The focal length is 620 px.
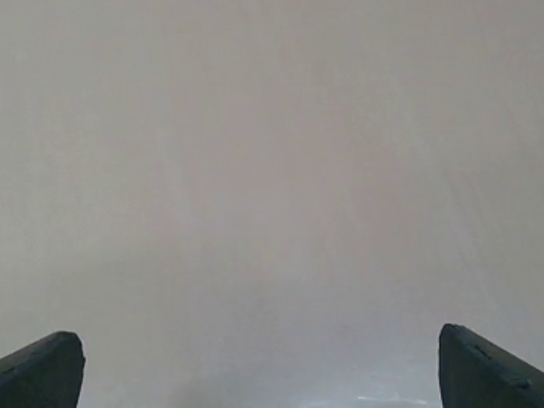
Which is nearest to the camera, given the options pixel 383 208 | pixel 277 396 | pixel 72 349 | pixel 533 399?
pixel 533 399

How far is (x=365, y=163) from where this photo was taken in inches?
9.65

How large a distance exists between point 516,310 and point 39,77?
0.213 metres

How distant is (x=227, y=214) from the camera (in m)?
0.235

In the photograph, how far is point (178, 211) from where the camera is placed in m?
0.236

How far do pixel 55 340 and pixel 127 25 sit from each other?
182mm

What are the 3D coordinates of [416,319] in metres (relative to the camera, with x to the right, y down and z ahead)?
(0.051, 0.041, 0.214)

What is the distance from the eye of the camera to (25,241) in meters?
0.231

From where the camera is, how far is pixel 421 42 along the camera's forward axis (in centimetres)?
27.3

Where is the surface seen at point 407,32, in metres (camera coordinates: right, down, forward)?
(0.059, -0.074, 0.277)

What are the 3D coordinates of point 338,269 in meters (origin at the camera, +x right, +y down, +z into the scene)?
(0.024, 0.024, 0.224)

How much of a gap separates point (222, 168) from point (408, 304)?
0.290 ft

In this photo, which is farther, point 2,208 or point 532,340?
point 2,208

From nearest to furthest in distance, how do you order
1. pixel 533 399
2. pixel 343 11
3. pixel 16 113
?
pixel 533 399 → pixel 16 113 → pixel 343 11

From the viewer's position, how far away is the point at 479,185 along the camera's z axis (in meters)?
0.240

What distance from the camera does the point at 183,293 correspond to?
220 millimetres

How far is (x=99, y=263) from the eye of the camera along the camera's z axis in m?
0.227

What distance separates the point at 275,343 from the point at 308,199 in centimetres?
5.8

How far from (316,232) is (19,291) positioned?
0.362 ft

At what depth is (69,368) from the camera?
0.141m

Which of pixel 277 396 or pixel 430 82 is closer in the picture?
pixel 277 396

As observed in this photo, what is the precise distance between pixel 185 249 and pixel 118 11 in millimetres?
122

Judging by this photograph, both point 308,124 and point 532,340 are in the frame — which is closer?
point 532,340
